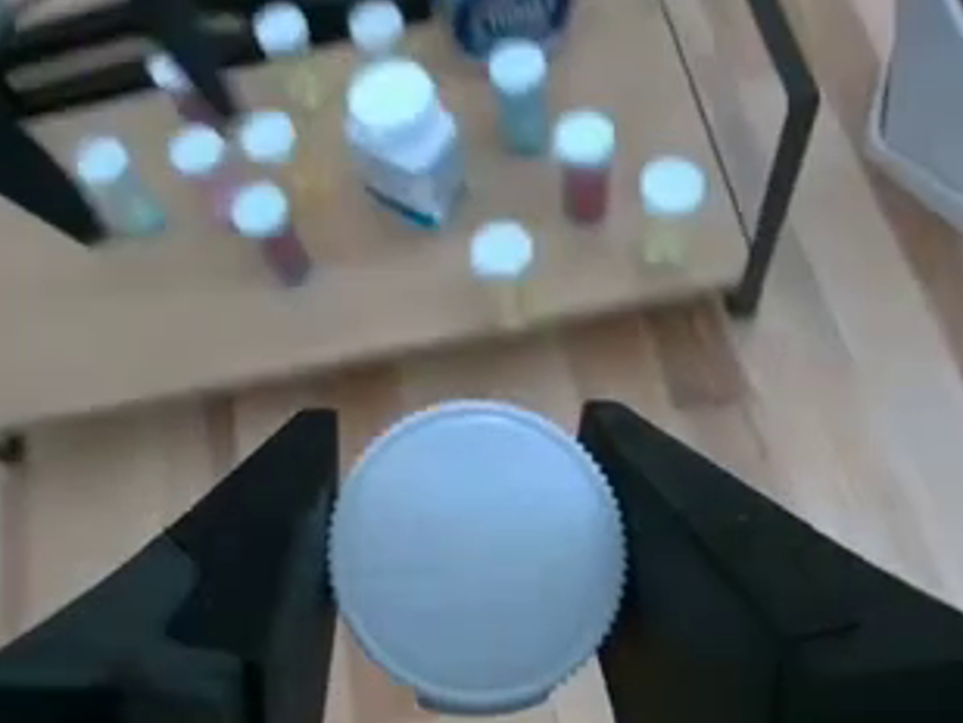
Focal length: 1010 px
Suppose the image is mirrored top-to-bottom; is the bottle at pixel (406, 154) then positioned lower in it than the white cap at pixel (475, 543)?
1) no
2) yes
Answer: 2)
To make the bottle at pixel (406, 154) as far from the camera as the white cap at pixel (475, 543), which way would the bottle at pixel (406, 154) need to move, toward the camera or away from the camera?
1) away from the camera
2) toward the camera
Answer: 2)
